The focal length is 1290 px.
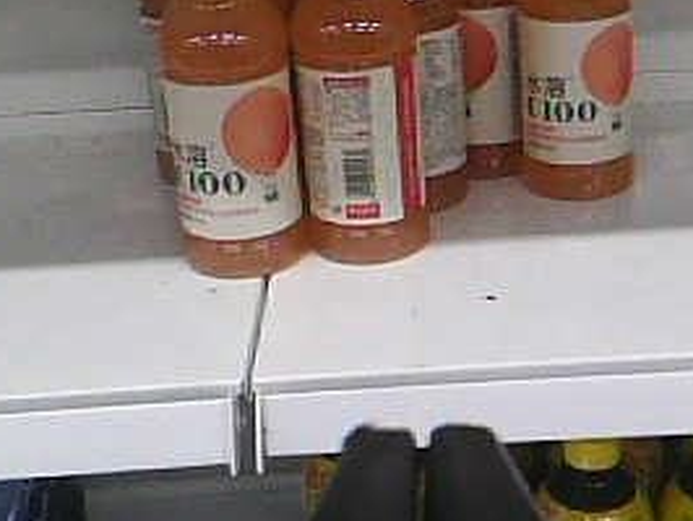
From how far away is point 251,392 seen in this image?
0.572m

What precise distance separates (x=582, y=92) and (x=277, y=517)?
43.6 centimetres

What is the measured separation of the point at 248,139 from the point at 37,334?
137mm

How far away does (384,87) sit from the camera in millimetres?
627

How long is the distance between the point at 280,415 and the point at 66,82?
0.388m

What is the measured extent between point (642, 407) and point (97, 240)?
1.053 ft

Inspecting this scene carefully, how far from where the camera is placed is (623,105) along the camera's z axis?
0.710 meters

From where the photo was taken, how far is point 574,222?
69.7 centimetres

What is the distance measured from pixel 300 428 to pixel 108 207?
0.249 metres

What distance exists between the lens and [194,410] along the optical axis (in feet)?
1.866

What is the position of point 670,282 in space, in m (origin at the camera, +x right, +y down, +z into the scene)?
(0.158, 0.011, 0.624)

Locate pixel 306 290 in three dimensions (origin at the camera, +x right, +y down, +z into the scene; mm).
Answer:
(-21, 15, 650)

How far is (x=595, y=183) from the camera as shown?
717 mm

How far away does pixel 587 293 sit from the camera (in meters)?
0.624

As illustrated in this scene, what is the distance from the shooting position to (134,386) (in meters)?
0.578

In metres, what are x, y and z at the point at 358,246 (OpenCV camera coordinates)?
(0.006, -0.007, 0.664)

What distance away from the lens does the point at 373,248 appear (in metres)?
0.664
